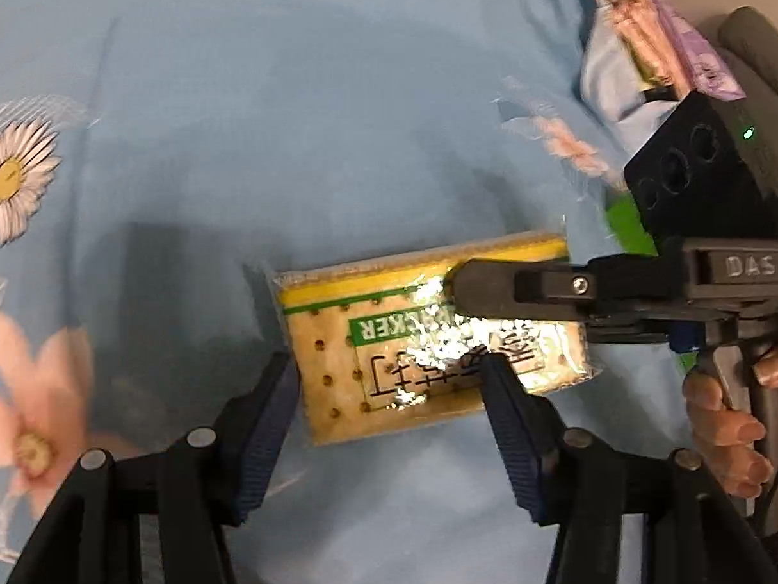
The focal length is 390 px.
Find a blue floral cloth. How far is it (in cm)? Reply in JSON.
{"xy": [267, 99], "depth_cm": 21.3}
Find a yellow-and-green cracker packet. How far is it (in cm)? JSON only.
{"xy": [330, 356], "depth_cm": 11.6}
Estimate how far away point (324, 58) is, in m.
0.27
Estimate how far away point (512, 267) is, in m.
0.12
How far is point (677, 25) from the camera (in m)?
0.73
